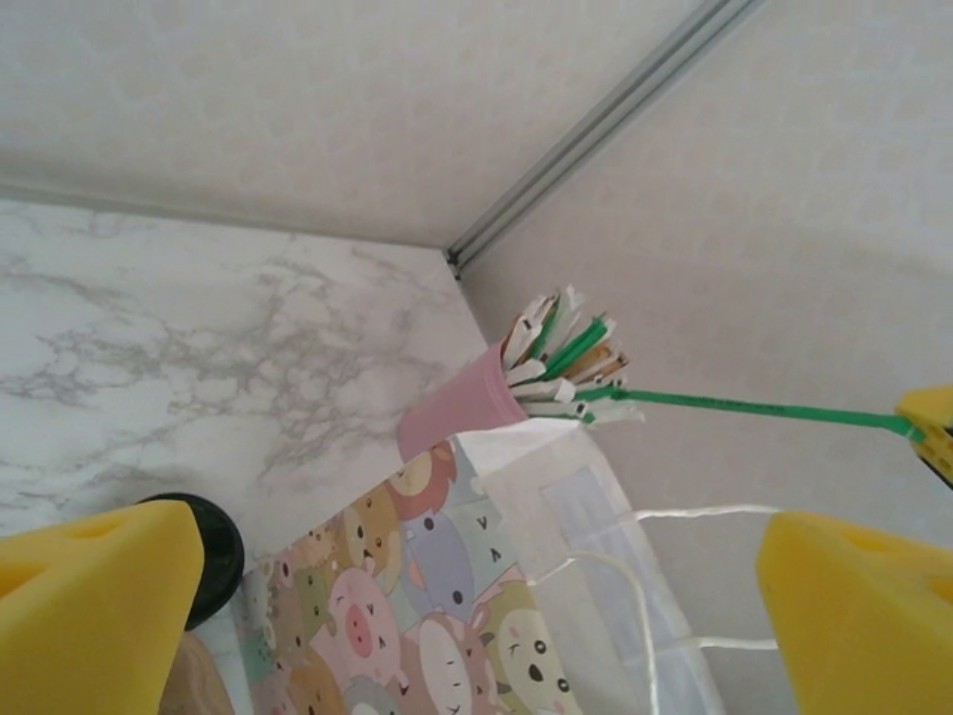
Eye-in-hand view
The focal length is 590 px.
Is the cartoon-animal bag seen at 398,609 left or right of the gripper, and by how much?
Left: 0.042 meters.
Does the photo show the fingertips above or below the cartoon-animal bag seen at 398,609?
Above.
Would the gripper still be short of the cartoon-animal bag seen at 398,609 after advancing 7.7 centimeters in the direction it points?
Yes.
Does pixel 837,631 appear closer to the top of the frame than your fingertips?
No.
